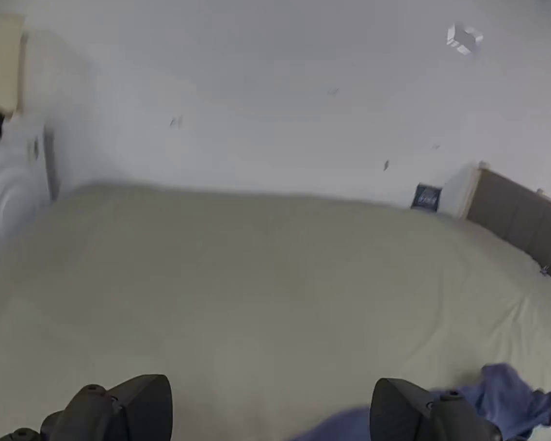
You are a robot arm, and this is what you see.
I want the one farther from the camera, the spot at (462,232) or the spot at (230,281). The spot at (462,232)
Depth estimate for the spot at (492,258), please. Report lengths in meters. 0.88 metres
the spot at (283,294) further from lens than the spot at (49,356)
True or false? True
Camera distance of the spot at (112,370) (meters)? 0.32 metres
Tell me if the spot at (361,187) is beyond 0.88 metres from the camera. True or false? True
